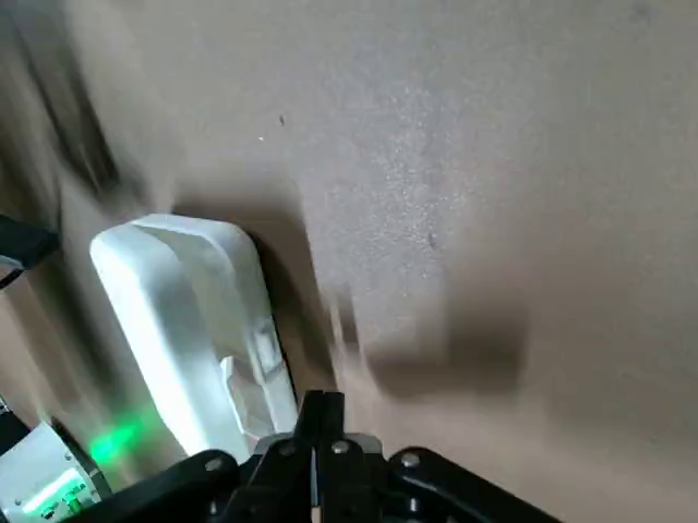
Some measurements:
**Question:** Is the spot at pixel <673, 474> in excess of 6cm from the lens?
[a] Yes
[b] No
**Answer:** [a]

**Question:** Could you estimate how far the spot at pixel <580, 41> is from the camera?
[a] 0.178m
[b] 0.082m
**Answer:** [b]

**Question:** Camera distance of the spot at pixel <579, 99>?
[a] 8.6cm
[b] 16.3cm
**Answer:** [a]

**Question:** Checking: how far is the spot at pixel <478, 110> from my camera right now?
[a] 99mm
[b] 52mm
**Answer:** [a]

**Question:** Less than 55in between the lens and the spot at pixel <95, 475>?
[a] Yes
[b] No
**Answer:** [a]

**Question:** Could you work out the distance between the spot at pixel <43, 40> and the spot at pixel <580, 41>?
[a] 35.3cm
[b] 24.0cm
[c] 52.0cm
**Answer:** [b]

